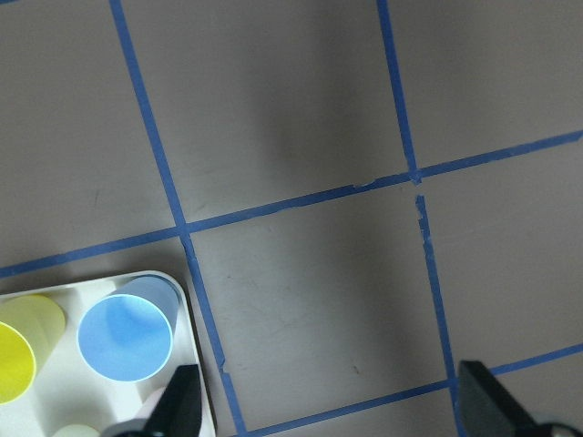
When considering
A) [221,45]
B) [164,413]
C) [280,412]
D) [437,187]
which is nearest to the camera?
[164,413]

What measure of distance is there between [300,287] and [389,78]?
225 millimetres

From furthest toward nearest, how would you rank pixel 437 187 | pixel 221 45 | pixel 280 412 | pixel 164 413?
pixel 280 412 > pixel 437 187 > pixel 221 45 > pixel 164 413

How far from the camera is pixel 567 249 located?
45.7 centimetres

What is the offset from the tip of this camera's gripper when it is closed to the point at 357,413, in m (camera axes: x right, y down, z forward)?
(0.058, 0.157, 0.308)

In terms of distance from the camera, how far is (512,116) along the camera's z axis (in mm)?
425

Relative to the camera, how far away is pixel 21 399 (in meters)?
0.430

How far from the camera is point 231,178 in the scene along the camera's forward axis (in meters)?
0.412

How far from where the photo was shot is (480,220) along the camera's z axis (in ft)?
1.450

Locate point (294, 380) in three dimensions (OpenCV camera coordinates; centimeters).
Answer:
(0.1, 17.2, 45.5)

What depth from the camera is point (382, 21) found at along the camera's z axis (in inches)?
15.68

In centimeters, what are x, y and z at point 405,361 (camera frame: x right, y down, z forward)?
(12.2, 15.5, 46.3)

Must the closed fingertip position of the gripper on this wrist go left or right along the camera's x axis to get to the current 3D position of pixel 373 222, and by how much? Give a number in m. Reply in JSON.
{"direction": "right", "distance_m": 0.069}

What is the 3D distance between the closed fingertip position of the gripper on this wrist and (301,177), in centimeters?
27.6

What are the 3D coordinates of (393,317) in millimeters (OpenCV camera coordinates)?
(107, 104, 452)

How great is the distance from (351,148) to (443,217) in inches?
4.75

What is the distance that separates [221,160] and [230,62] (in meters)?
0.091

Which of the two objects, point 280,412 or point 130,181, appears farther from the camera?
point 280,412

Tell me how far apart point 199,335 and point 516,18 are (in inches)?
17.55

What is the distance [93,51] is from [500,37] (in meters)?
0.385

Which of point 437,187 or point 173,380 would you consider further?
point 437,187

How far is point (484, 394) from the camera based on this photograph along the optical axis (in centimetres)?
12.4

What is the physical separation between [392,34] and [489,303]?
29.9cm

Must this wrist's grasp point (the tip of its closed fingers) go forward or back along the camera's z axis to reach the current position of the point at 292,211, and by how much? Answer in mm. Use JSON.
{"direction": "forward", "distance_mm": 263}

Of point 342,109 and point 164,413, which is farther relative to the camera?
point 342,109

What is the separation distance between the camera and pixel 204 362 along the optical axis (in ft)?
1.455

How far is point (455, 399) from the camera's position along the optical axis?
1.561ft
